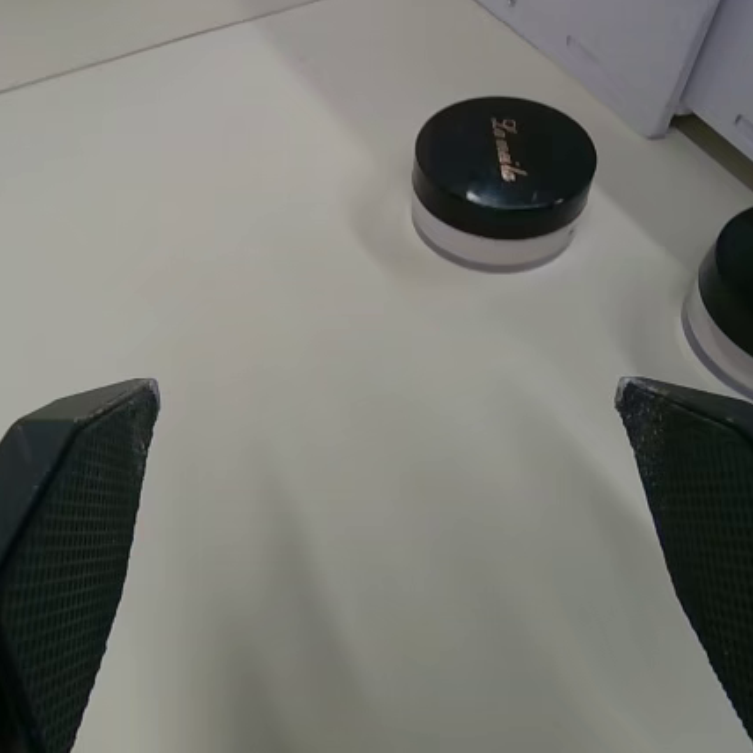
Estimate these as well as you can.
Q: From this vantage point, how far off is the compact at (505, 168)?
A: Approximately 7.9 inches
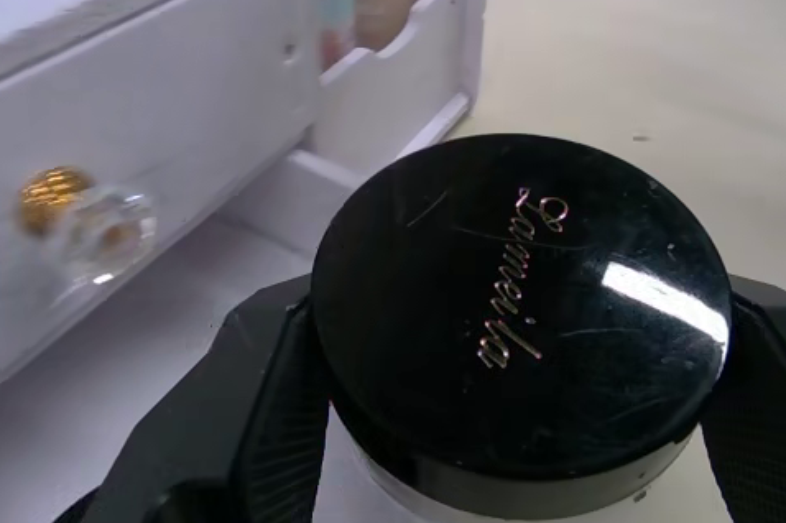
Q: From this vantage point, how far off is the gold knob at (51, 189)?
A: Approximately 4.5 inches
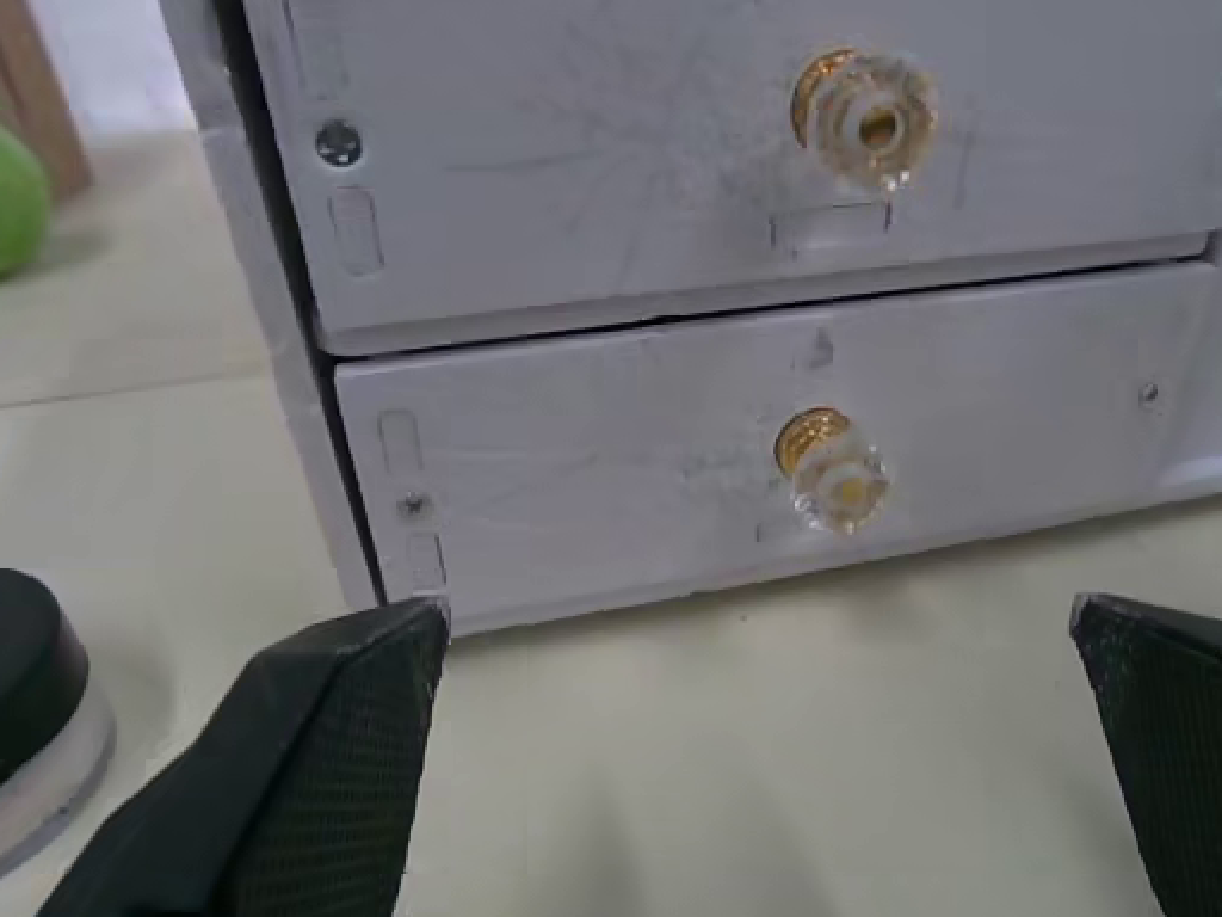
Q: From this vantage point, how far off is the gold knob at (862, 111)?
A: Approximately 5.2 inches
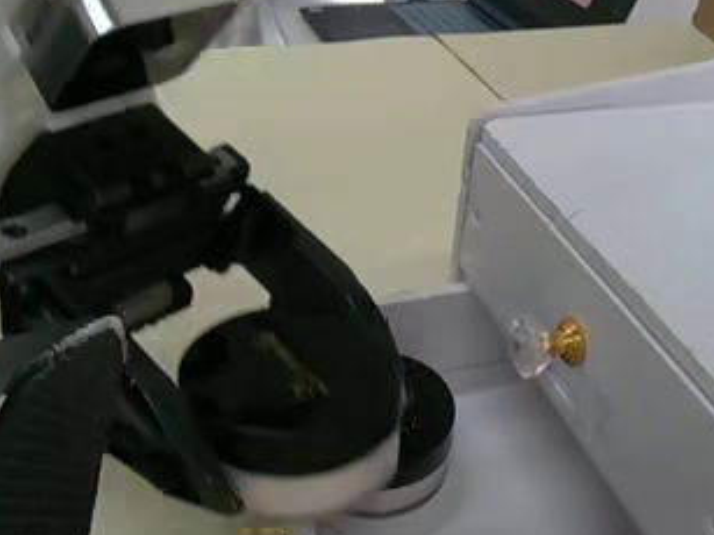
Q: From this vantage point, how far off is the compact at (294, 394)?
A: Approximately 8.5 inches
